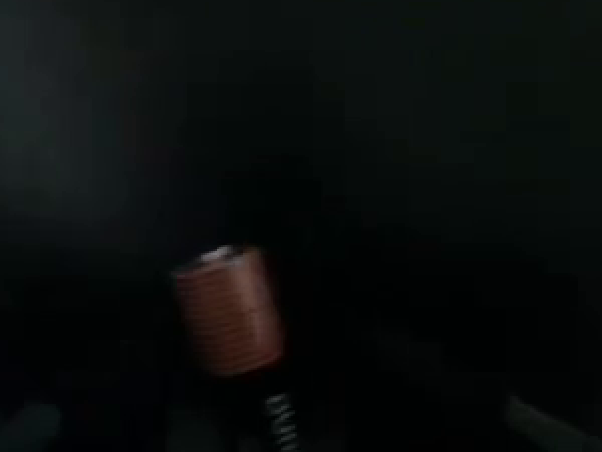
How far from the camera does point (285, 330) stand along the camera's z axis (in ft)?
0.329

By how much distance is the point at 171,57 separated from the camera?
94 mm

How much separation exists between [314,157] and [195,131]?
0.018 metres

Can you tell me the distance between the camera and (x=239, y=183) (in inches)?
3.83

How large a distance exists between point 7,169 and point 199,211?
30mm

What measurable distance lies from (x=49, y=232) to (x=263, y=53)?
42 mm

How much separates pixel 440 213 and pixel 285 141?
2.5 centimetres

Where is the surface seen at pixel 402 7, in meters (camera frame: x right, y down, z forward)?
(0.014, -0.032, 0.098)

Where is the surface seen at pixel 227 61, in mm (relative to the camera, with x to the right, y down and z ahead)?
(-11, -24, 95)

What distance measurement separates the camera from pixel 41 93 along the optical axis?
9.2 cm

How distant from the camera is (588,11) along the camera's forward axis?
101 millimetres

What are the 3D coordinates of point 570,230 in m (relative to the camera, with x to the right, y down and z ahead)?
(0.039, 0.001, 0.104)

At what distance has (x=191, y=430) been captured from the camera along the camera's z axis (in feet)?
0.329

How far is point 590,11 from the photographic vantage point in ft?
0.332

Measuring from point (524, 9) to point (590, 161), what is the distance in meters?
0.024

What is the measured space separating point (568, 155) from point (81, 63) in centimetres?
7.3

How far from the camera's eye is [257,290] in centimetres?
9.6

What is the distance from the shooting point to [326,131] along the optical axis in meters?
0.098
